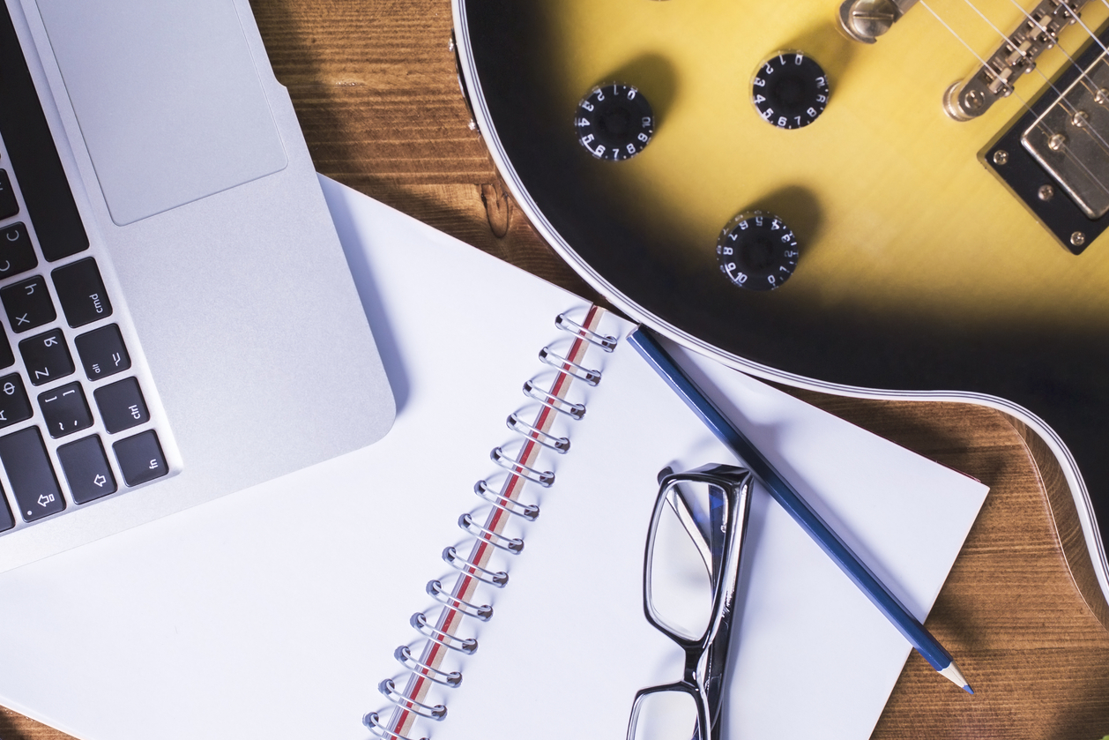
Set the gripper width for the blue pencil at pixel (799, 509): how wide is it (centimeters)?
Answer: 0.6 cm
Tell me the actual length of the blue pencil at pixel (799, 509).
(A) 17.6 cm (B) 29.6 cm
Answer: (A) 17.6 cm
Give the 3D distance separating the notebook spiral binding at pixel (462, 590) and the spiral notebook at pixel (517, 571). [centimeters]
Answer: 2.1 cm
